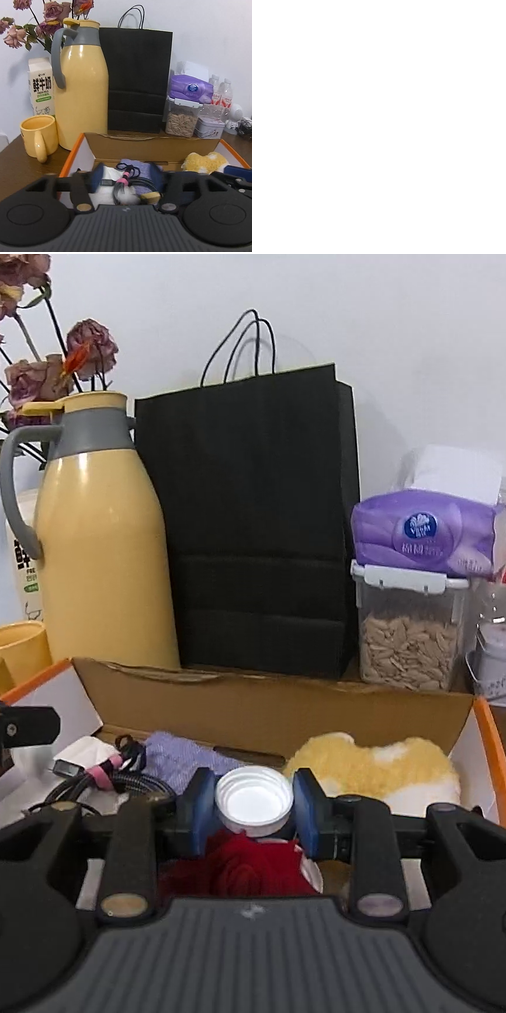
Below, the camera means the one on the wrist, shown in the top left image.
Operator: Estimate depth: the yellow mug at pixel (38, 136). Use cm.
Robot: About 26.3 centimetres
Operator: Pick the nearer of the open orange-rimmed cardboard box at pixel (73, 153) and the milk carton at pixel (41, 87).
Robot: The open orange-rimmed cardboard box
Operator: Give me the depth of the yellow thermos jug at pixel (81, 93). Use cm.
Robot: About 29.1 centimetres
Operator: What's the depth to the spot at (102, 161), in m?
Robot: About 0.310 metres
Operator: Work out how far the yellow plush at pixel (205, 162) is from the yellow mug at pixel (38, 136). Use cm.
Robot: About 34.3 centimetres
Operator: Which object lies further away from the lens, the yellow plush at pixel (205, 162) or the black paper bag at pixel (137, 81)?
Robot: The black paper bag
